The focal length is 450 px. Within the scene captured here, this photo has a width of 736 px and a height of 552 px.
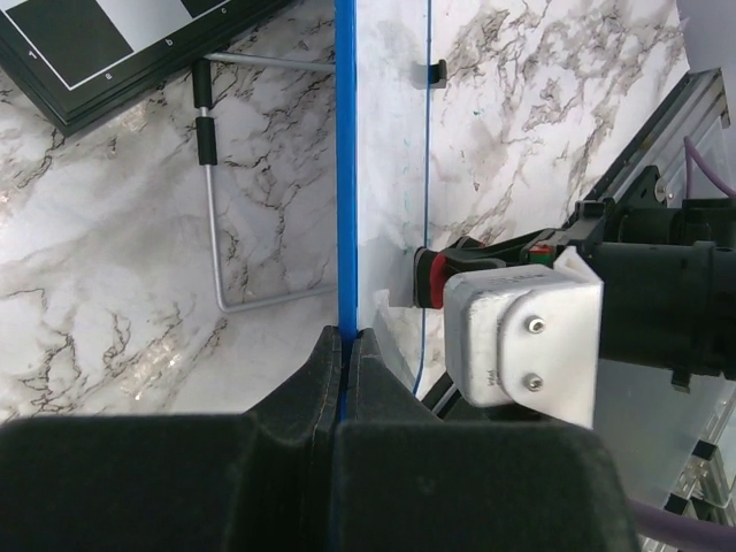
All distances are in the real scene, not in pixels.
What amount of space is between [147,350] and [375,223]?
0.173 meters

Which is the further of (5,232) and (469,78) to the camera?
(469,78)

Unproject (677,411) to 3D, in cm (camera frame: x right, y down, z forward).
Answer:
(47.4, 20.0, 68.7)

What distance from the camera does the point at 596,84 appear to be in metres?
0.472

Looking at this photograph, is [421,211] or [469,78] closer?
[421,211]

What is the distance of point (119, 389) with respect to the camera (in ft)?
0.826

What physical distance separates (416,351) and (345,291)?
8.01 inches

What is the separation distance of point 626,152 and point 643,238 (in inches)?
4.25

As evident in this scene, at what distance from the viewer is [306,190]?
0.299 meters

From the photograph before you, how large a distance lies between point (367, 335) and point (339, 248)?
27 millimetres

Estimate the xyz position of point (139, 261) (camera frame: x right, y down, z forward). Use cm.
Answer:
(-12.9, -1.1, 25.0)

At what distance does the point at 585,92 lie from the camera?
0.463 meters

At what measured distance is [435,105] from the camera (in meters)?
0.354

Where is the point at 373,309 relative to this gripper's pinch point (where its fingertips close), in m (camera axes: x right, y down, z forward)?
(0.007, -0.008, 0.015)

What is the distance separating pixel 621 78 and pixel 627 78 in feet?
0.039

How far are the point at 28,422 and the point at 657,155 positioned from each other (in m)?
0.678

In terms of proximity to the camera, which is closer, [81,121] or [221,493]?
[221,493]

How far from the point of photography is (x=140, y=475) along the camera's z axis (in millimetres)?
31

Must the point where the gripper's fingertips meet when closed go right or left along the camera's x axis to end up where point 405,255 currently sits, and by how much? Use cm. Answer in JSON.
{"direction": "right", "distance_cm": 2.5}

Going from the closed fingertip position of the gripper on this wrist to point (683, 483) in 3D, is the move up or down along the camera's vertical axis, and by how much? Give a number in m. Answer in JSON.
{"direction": "down", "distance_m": 0.318}

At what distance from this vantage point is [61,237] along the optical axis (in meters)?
0.228

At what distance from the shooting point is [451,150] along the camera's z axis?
36.9 cm

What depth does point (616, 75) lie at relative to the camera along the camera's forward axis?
1.613ft

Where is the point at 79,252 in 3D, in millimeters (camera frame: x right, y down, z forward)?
(-152, -15, 233)

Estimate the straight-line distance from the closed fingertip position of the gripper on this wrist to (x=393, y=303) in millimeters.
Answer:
64

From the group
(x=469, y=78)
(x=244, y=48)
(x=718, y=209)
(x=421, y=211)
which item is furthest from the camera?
(x=718, y=209)

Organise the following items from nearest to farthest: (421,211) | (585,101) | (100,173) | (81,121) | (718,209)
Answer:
(81,121) → (100,173) → (421,211) → (718,209) → (585,101)
